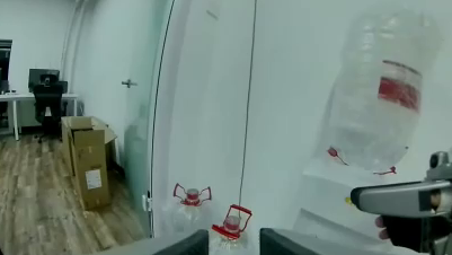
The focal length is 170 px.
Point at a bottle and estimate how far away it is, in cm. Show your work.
Pixel: (191, 216)
Edges: (174, 208), (209, 209)
Span in pixels = √((209 - 174)² + (209 - 208)²) = 35 px
Physical span ≈ 17.7 cm
Distance from the camera = focal length × physical span / span in pixels = 170 × 17.7 / 35 = 86.0 cm
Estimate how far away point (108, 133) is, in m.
1.24
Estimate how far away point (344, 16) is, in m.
0.51
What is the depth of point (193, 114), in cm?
86.9
